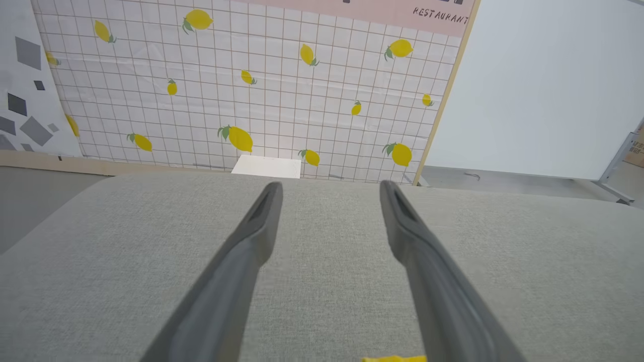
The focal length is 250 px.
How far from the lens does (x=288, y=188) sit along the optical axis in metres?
0.37

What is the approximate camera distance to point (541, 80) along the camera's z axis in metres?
0.92

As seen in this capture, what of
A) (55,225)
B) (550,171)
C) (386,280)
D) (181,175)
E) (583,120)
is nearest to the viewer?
(386,280)

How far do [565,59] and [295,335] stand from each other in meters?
1.30

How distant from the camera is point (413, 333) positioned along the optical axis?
19.6 centimetres

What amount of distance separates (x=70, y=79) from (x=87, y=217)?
74.4 centimetres

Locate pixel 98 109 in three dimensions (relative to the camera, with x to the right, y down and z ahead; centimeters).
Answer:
(-72.5, -20.3, 77.4)

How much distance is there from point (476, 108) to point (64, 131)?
150.4 centimetres

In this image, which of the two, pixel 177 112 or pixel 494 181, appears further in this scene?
pixel 494 181

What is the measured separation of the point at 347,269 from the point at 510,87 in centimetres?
106.8

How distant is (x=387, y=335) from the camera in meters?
0.19

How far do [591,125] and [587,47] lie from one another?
37.8 centimetres

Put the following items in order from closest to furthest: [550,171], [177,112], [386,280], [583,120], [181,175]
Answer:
[386,280] → [181,175] → [177,112] → [583,120] → [550,171]

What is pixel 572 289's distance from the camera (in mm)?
249

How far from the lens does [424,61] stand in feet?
2.48

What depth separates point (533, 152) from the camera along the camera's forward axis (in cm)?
109.5

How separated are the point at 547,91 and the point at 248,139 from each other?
1184 millimetres

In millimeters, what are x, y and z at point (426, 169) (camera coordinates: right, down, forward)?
(480, -14, 1113)

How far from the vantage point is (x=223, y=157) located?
886 mm

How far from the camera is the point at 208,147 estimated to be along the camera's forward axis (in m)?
0.86

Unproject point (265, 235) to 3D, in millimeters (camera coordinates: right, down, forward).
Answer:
(-19, 21, 83)

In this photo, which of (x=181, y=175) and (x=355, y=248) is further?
(x=181, y=175)

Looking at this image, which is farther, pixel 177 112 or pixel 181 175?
pixel 177 112
